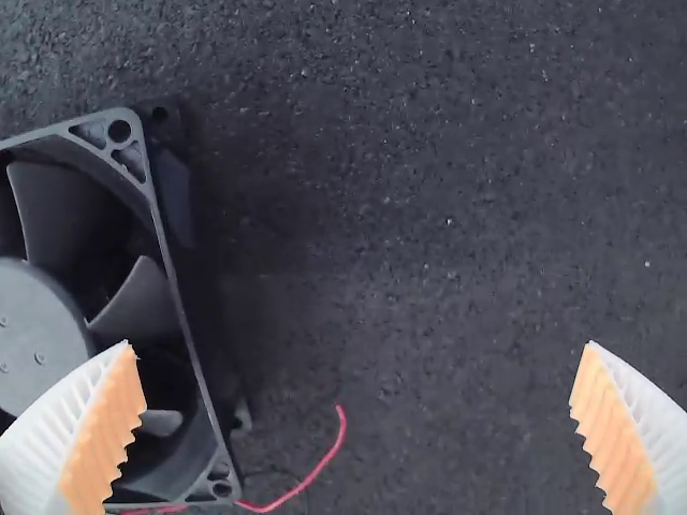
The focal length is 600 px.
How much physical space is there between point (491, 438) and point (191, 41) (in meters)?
0.135

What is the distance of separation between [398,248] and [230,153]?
1.82 inches

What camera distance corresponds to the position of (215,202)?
0.136 meters

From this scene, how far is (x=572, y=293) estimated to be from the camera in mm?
149

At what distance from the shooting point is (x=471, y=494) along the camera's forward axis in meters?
0.171

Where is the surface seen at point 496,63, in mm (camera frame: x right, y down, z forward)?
(34, -49, 129)

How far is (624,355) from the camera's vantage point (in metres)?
0.157

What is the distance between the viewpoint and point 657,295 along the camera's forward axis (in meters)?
0.152

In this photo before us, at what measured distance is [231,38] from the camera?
0.407 feet

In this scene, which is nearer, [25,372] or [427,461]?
[25,372]

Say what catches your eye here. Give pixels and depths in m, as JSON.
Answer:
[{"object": "mat", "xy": [483, 215], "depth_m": 0.141}]

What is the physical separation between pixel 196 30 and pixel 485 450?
13.9 centimetres

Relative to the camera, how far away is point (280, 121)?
131 mm

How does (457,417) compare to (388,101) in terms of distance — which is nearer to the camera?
(388,101)

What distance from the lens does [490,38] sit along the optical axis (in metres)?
0.127

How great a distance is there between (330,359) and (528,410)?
0.060 metres

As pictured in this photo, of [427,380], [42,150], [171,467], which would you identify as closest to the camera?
[42,150]

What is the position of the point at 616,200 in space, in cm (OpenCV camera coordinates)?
(7.0, -1.9, 14.1)
